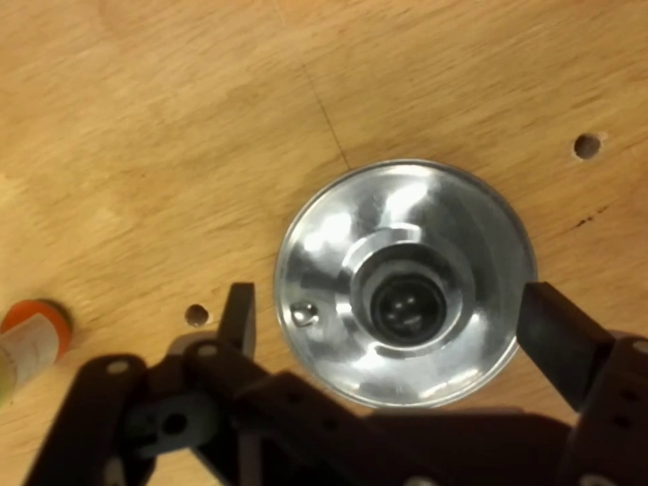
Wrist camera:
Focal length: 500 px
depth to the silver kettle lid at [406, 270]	165 millimeters
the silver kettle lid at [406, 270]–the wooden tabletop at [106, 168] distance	118 millimeters
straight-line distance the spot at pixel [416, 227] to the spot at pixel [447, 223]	11 millimeters
